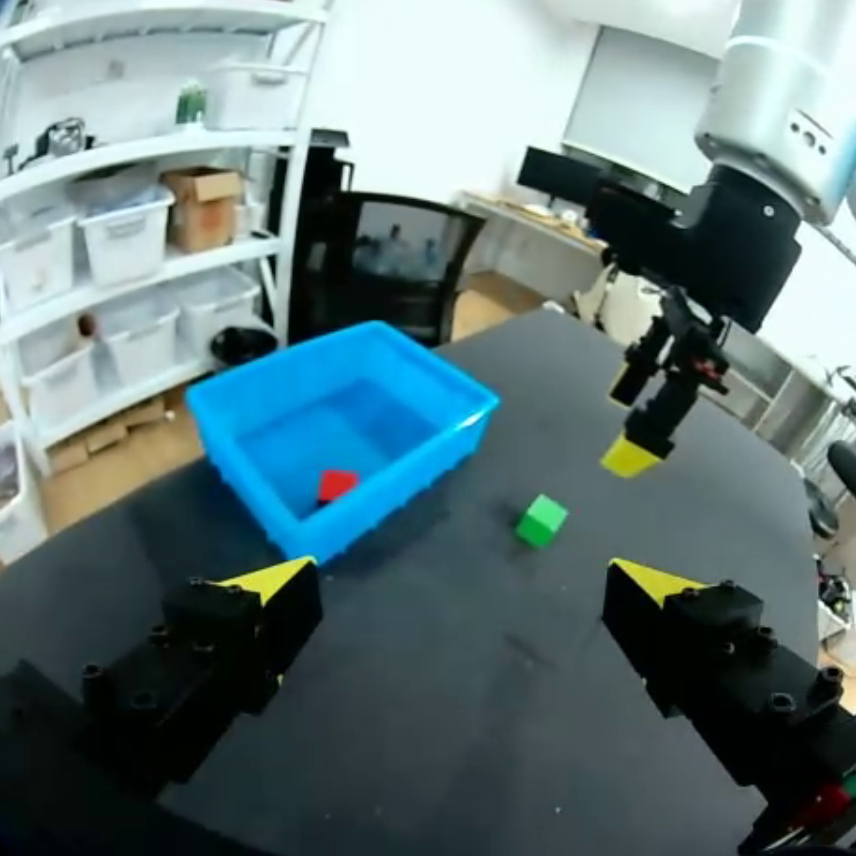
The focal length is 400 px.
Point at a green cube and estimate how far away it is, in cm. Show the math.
Position in the image: (544, 519)
Edge pixels: (525, 542), (555, 501)
Size in the image = √((555 - 525)² + (542 - 501)²) = 51 px
Real size ≈ 4.5 cm
Distance = focal length · real size / size in the image = 400 · 4.5 / 51 = 35.3 cm
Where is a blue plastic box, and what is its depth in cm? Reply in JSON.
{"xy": [283, 411], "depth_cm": 36.2}
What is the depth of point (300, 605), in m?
0.09
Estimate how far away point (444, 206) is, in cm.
97.0
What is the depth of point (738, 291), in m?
0.16
